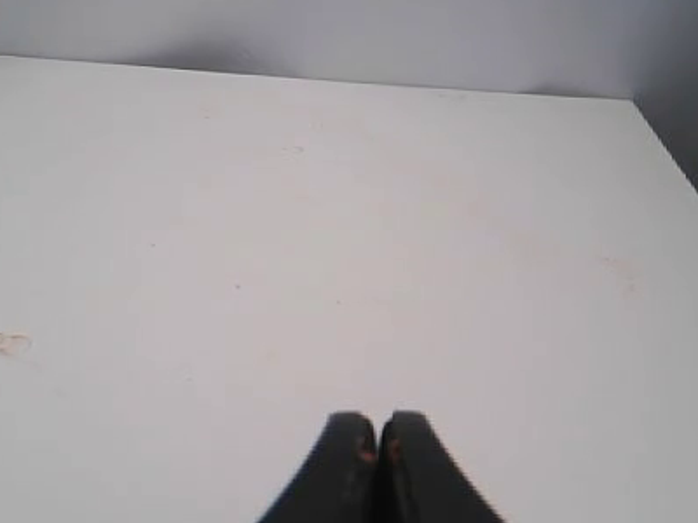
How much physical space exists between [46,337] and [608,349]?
0.28 meters

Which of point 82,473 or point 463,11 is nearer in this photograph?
point 82,473

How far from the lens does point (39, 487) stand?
0.33m

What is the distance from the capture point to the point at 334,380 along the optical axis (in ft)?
1.30

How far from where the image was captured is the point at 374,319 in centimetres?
43.9

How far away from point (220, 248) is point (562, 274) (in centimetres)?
19.5

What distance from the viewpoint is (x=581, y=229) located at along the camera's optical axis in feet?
1.75

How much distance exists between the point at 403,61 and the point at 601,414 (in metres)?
0.38

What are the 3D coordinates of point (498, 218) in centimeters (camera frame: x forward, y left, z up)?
(53.6, -9.3, 2.7)

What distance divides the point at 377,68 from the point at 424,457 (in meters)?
0.62

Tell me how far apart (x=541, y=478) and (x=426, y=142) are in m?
0.32

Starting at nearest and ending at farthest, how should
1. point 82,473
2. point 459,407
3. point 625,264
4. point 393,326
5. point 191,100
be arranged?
point 82,473
point 459,407
point 393,326
point 625,264
point 191,100

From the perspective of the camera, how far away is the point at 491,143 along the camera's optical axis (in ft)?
2.05

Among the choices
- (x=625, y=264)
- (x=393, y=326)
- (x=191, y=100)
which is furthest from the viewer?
(x=191, y=100)

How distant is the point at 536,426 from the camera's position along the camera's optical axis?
38.5 centimetres

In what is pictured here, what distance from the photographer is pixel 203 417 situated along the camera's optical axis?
0.37 meters

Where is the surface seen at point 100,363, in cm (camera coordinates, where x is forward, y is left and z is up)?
(39.4, 11.3, -4.7)

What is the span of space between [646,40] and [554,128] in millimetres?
108

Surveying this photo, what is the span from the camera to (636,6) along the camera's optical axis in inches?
26.24

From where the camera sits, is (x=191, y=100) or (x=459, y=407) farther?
(x=191, y=100)

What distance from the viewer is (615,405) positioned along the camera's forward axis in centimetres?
40.1

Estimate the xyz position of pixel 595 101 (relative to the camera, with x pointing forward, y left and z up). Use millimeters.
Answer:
(708, -203, 131)

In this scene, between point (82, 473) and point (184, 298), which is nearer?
point (82, 473)
